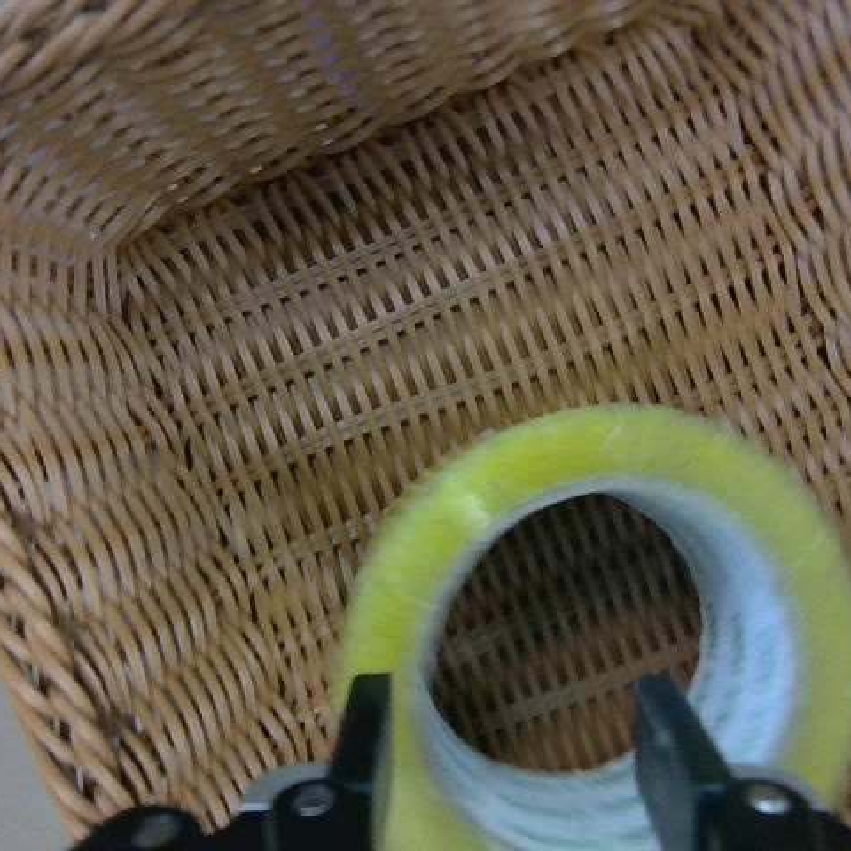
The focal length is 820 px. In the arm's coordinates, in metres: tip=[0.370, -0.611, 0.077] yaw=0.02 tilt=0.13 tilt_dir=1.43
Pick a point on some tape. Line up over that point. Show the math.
Tape: pixel (780, 687)
Going straight down, the gripper lands at: (486, 622)
Offset right in the picture ≈ 0.070 m
Offset up in the picture ≈ -0.007 m
Picture right, in the arm's axes = (cos(yaw), sin(yaw)) = (cos(0.02), sin(0.02)) = (1.000, 0.020)
Picture up, in the arm's axes = (-sin(yaw), cos(yaw)) = (-0.020, 1.000)
Move = offset right × picture right + offset up × picture up = 0.070 × (1.000, 0.020) + (-0.007) × (-0.020, 1.000) = (0.070, -0.006) m
Target = tip + move = (0.370, -0.611) + (0.070, -0.006) = (0.440, -0.617) m
Length of the move = √(0.070² + (-0.006)²) = 0.070 m
Lined up to begin with (within 0.02 m)? 0.070 ≥ 0.02, so no
